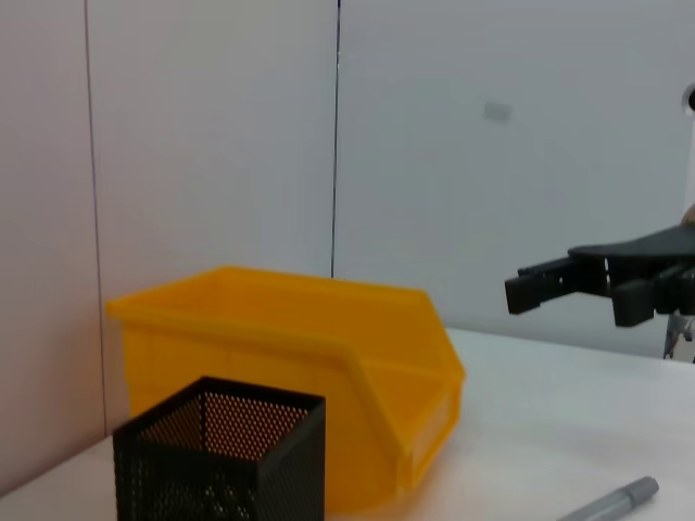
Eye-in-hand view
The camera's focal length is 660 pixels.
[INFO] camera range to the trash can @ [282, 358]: 0.40 meters
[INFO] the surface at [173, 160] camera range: 0.56 meters
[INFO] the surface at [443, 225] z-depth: 0.81 meters
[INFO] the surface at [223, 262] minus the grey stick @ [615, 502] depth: 0.22 meters
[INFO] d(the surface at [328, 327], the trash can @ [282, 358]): 0.13 meters
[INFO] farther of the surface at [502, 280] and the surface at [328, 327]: The surface at [502, 280]
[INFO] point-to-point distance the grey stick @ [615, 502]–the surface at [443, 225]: 0.44 meters
